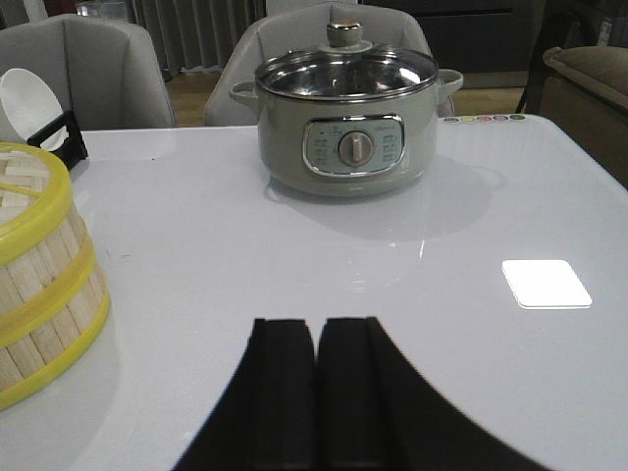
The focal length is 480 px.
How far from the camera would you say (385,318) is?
0.431 m

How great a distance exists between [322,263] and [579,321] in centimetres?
24.1

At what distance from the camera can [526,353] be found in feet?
1.296

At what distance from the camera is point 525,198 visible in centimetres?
60.6

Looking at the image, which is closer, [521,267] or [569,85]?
[521,267]

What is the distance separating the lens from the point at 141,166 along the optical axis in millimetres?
740

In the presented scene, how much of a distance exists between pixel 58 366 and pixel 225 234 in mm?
228

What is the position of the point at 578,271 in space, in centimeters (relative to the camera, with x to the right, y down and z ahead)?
(26.5, 4.7, 48.3)

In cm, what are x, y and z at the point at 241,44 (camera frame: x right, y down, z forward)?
(-13.7, -35.5, 96.0)

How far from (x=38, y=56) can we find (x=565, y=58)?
4.544 ft

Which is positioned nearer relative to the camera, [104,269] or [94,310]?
[94,310]

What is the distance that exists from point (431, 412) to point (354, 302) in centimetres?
37.5

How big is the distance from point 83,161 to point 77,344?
43.6 centimetres

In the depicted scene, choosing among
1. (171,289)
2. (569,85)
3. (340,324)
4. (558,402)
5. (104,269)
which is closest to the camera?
(340,324)

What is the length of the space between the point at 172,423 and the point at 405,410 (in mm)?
325

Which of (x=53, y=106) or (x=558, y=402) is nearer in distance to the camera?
(x=558, y=402)

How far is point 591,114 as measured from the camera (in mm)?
1308

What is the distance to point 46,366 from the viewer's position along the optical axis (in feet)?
1.277

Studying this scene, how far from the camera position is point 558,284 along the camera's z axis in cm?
46.6

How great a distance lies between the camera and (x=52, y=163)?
0.426m

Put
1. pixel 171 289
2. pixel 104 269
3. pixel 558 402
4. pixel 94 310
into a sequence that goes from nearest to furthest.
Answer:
pixel 558 402
pixel 94 310
pixel 171 289
pixel 104 269

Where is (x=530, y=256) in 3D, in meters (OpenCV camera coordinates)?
(0.228, 0.034, 0.506)

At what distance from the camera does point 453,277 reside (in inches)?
18.84
